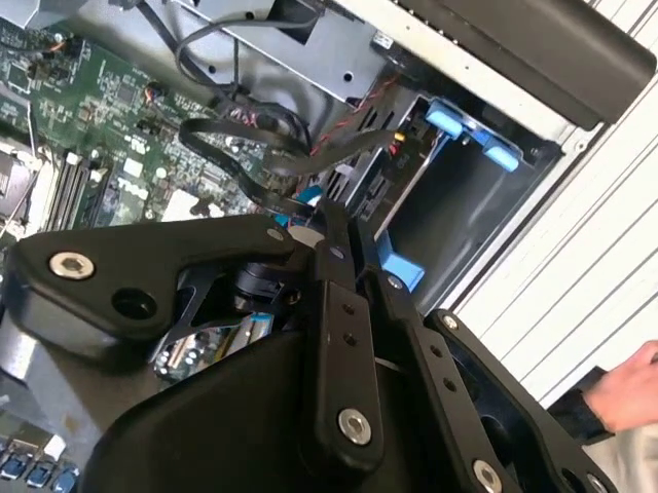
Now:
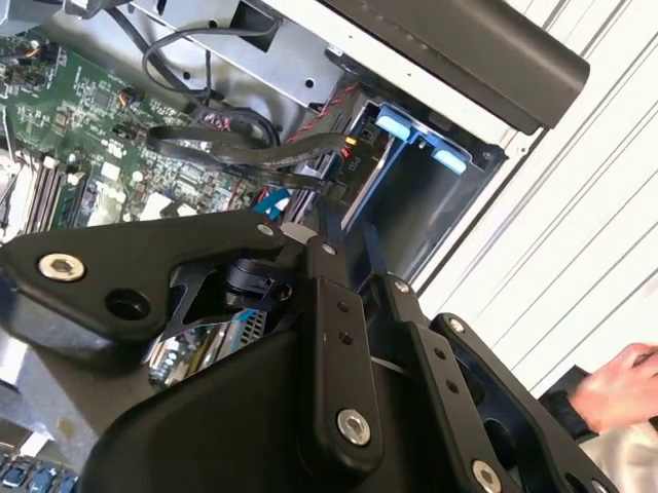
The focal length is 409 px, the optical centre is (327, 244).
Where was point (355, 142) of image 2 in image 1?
[403, 138]
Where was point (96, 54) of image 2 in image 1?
[119, 48]
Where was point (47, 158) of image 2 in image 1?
[70, 154]
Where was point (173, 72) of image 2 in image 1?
[198, 66]
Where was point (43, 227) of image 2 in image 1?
[64, 224]
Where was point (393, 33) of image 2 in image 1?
[453, 24]
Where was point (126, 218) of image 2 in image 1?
[149, 215]
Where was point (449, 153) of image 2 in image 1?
[502, 150]
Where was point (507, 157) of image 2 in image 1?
[563, 154]
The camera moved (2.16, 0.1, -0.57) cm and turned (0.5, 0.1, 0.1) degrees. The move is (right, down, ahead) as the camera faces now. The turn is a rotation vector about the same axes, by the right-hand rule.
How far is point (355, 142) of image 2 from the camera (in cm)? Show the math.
Same point in image 1: (403, 138)
Lens distortion: small
Without the rotation = (403, 138) rotated by (-0.5, -0.1, -0.1) degrees = (402, 142)
Disparity in x = 402 - 355 = 47 px
Pixels from centre = 402 - 327 = 75 px
Depth = (focal length · move right - pixels from centre · move ahead) / disparity = (409 · 2.16 - 75 · (-0.57)) / 47 = (883.44 - (-42.75)) / 47 = 926.19 / 47 = 19.7 cm
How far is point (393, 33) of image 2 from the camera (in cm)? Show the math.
Same point in image 1: (453, 24)
Lens distortion: small
Without the rotation = (453, 24) rotated by (-0.5, -0.1, -0.1) degrees = (451, 28)
Disparity in x = 451 - 393 = 58 px
Pixels from centre = 451 - 327 = 124 px
Depth = (focal length · move right - pixels from centre · move ahead) / disparity = (409 · 2.16 - 124 · (-0.57)) / 58 = (883.44 - (-70.68)) / 58 = 954.12 / 58 = 16.5 cm
